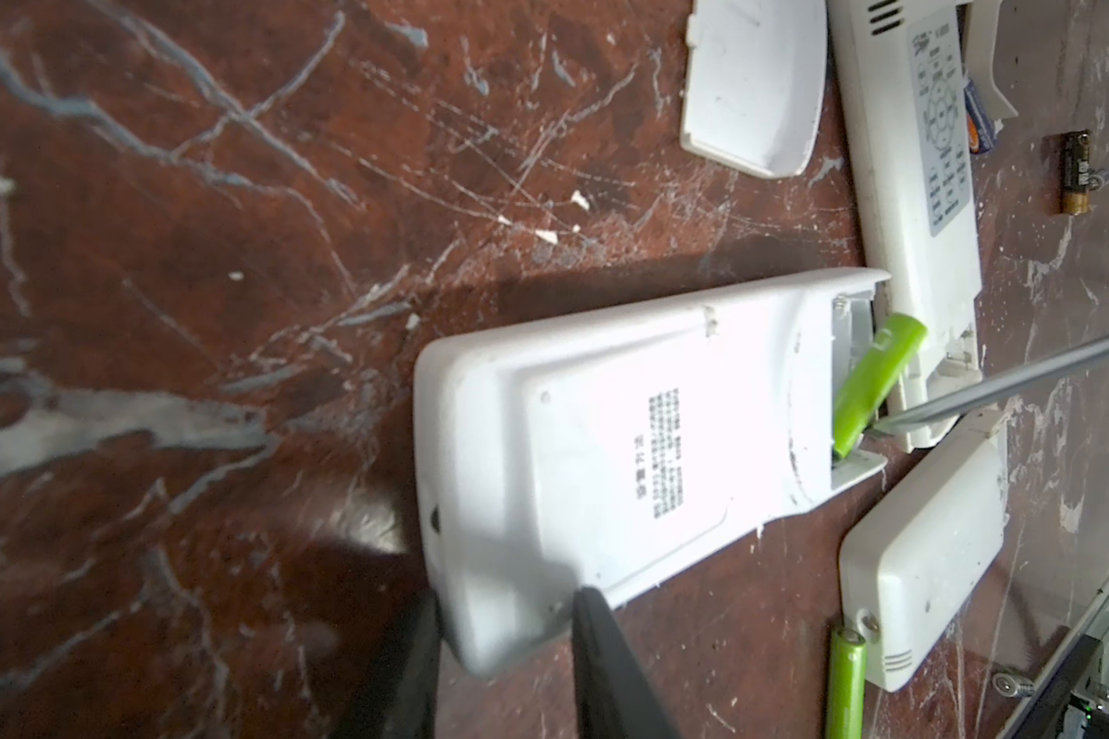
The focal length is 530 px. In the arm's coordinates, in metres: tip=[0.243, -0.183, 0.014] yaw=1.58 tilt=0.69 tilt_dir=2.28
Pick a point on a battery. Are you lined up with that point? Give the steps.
Battery: pixel (846, 645)
Spot straight below the gripper: (499, 624)
Offset right in the picture ≈ 0.141 m
Offset up in the picture ≈ -0.055 m
Picture right, in the arm's axes = (cos(yaw), sin(yaw)) = (cos(1.58), sin(1.58)) = (-0.009, 1.000)
Picture up, in the arm's axes = (-sin(yaw), cos(yaw)) = (-1.000, -0.009)
Move = offset right × picture right + offset up × picture up = 0.141 × (-0.009, 1.000) + (-0.055) × (-1.000, -0.009) = (0.054, 0.141) m
New position = tip + move = (0.243, -0.183) + (0.054, 0.141) = (0.297, -0.042) m
Length of the move = √(0.054² + 0.141²) = 0.151 m
Lined up (within 0.02 m)? 0.151 ≥ 0.02, so no
